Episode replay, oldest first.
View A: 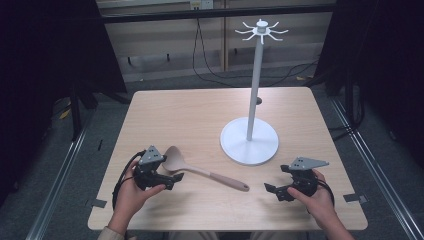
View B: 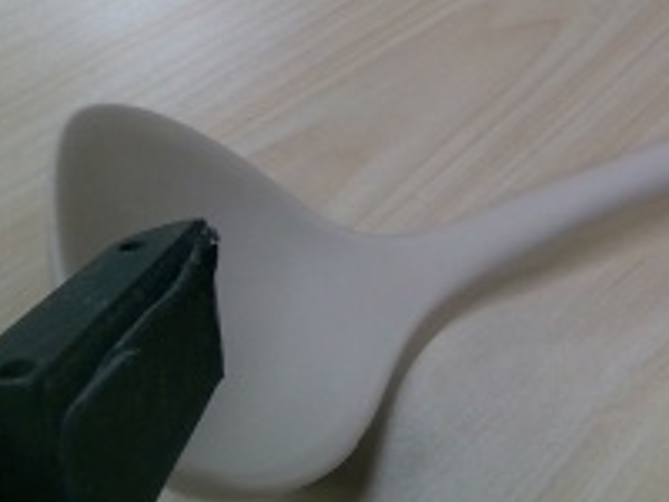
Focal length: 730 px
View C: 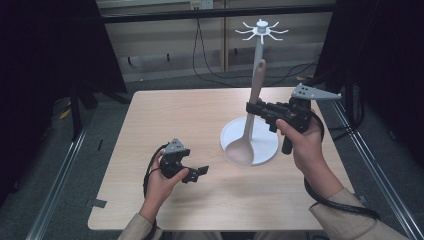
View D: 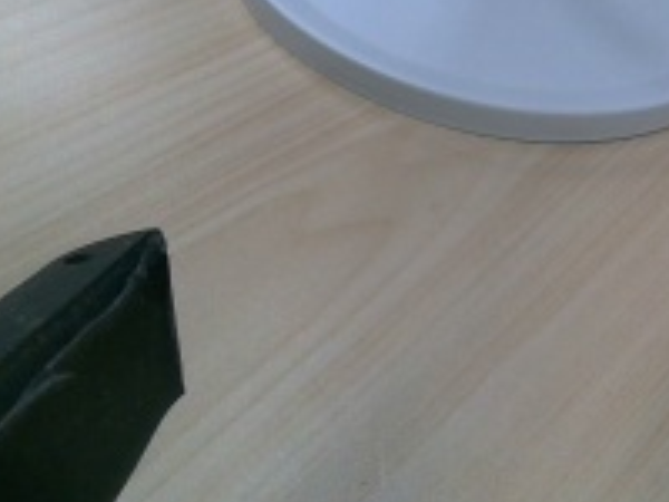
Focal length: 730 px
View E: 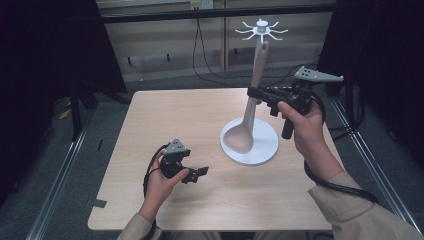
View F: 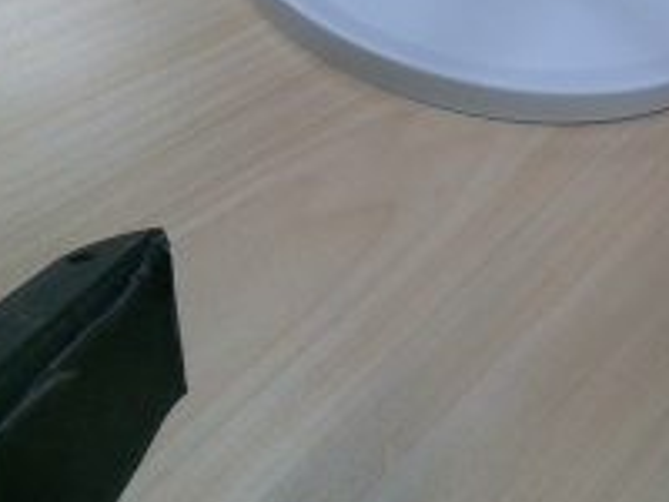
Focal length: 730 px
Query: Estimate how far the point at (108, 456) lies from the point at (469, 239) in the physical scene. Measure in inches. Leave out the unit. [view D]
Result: 5.0
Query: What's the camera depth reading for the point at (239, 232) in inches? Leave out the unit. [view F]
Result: 7.2
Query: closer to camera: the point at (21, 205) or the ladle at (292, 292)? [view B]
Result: ladle at (292, 292)
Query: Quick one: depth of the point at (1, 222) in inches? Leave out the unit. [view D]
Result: 7.3
